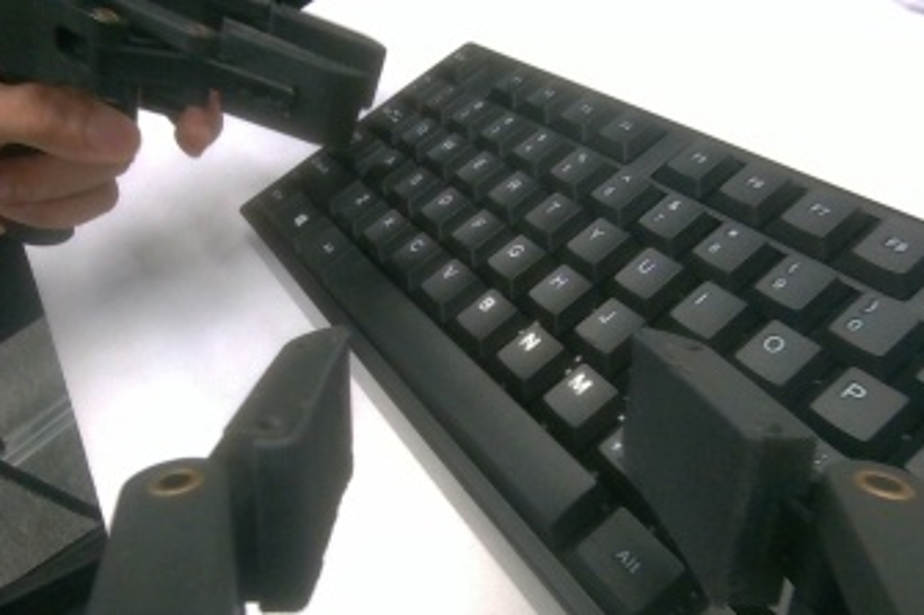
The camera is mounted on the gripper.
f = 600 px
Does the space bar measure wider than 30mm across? nope
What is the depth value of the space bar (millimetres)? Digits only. 138
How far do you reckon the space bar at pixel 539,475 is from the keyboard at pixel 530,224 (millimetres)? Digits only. 82
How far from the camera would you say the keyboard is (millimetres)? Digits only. 186
